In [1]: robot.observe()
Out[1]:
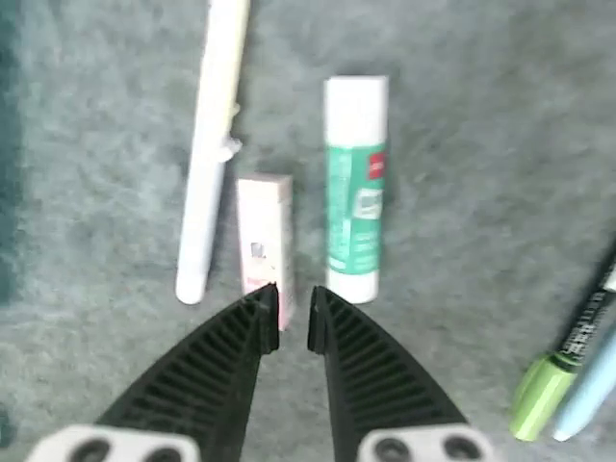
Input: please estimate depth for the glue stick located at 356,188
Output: It's 5.9 inches away.
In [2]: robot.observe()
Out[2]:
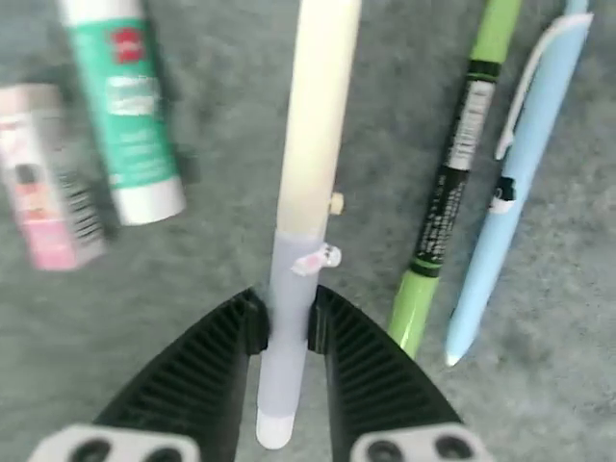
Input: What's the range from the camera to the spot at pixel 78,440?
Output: Close to 2.8 inches.
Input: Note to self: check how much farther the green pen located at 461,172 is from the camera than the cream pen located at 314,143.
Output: Roughly 1.9 inches.
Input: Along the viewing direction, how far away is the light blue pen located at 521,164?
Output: That's 6.1 inches.
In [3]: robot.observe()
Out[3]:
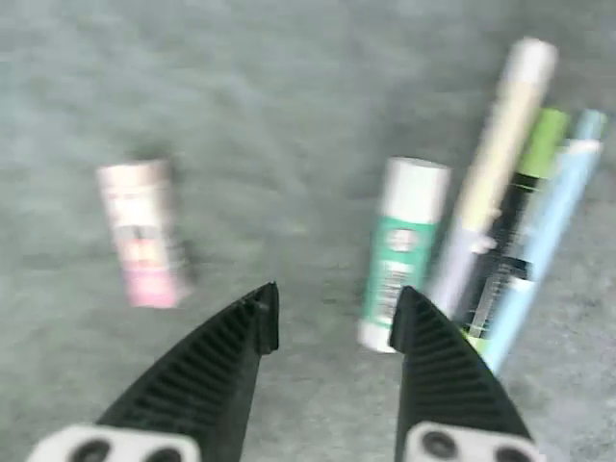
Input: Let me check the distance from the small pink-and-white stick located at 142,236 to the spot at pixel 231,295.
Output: Roughly 1.9 inches in a straight line.
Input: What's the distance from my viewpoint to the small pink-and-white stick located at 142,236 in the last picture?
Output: The depth is 6.7 inches.
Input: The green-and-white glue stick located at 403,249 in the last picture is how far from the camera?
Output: About 7.0 inches from the camera.
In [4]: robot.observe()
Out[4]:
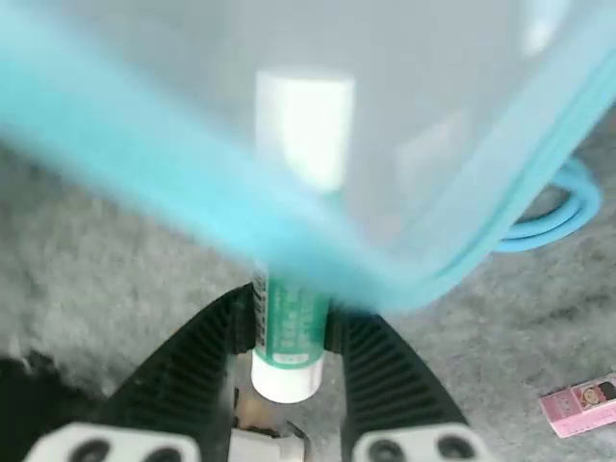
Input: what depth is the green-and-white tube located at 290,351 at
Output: Looks like 4.7 inches.
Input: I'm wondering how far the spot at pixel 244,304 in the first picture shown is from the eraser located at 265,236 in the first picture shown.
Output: Around 1.7 inches.
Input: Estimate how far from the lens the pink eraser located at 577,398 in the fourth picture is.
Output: It's about 9.3 inches away.
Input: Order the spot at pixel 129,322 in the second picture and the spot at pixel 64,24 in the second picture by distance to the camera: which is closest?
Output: The spot at pixel 64,24 in the second picture, I think.
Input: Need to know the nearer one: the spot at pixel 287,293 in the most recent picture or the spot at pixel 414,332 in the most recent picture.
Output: It's the spot at pixel 287,293 in the most recent picture.
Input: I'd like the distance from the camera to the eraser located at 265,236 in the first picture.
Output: Estimated at 6.3 inches.
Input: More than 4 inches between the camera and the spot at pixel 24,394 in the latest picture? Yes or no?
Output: yes
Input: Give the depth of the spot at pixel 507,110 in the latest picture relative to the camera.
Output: The spot at pixel 507,110 in the latest picture sits about 6.2 inches away.
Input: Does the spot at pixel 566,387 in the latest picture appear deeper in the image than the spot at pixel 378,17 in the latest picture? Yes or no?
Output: yes
